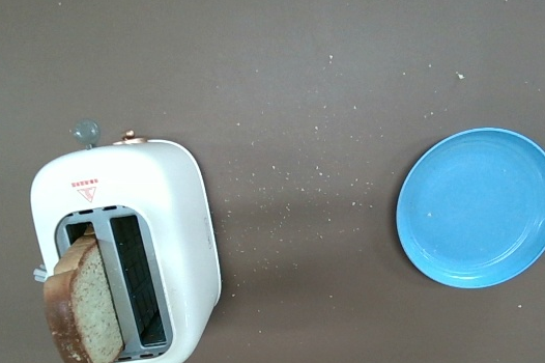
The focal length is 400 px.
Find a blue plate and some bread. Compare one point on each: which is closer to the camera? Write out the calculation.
Blue plate: at (480, 205), depth ≈ 49.8 cm
Bread: at (82, 318), depth ≈ 31.0 cm
Depths: 31.0 < 49.8
Closer to the camera: bread
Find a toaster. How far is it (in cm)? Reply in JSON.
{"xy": [137, 189], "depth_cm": 34.3}
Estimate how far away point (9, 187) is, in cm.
50.9
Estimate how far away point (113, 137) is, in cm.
49.3
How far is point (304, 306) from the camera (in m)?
0.541
